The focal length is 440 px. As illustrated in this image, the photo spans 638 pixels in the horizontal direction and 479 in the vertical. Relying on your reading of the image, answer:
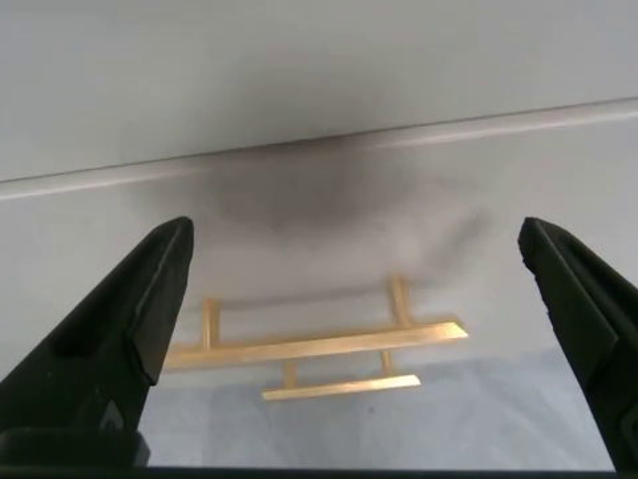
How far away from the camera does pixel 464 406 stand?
0.599m

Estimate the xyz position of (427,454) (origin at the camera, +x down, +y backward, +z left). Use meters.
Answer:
(0.292, -0.584, -0.147)

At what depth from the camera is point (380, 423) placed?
60.9 centimetres

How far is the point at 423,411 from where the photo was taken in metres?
0.605

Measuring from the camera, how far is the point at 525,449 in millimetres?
567

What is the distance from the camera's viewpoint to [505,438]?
1.889ft

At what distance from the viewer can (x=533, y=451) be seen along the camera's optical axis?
1.854 ft

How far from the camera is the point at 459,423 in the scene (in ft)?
1.942

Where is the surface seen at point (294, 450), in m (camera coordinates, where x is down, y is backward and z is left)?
(0.300, -0.618, 0.034)

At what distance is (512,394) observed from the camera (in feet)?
1.950

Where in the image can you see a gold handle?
[318, 349]
